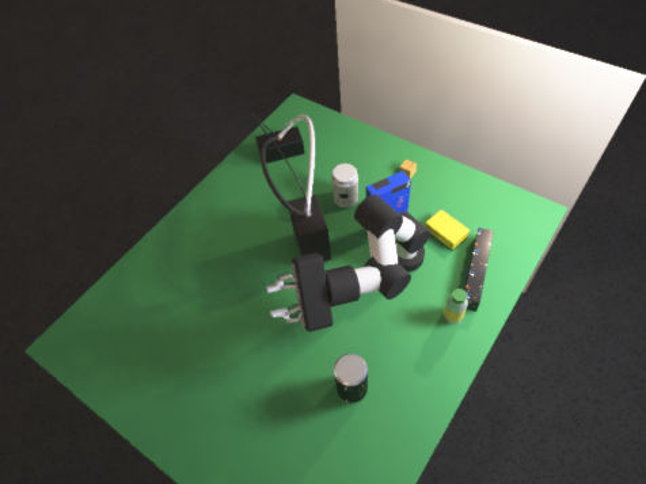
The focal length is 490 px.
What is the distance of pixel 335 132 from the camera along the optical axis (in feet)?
4.91

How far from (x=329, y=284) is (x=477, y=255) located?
424 millimetres

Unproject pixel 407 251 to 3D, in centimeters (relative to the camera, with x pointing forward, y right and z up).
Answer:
(112.0, 19.4, -2.2)

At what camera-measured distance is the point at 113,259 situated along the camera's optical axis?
2.38m

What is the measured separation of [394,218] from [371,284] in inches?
5.29

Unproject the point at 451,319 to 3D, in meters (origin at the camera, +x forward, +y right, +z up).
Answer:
(1.095, 0.288, -0.173)

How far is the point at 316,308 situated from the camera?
935mm

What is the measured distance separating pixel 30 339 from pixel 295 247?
1573 mm

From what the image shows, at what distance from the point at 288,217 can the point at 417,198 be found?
0.35 metres

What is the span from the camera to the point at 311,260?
921mm

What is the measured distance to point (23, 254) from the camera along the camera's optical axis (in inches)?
96.22

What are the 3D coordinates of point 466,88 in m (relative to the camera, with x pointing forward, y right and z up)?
(1.543, 0.446, 0.476)

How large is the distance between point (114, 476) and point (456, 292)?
4.994ft

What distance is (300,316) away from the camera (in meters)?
0.94

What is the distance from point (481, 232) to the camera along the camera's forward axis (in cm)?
119.6

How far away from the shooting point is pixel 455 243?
47.35 inches

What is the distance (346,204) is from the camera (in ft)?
4.30
